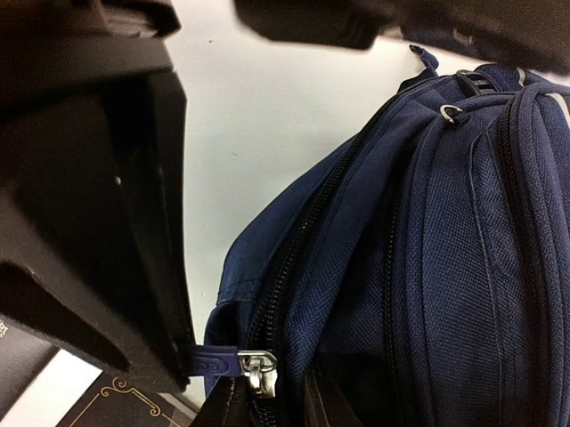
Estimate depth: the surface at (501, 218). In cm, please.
I'd say 7.8 cm.
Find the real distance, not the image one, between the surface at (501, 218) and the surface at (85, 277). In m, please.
0.106 m
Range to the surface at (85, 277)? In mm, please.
Around 39 mm.
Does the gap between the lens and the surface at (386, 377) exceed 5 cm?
Yes
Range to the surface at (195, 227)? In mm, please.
That's 186 mm.
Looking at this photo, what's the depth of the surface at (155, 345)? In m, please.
The camera is 0.061 m from the surface at (155, 345).
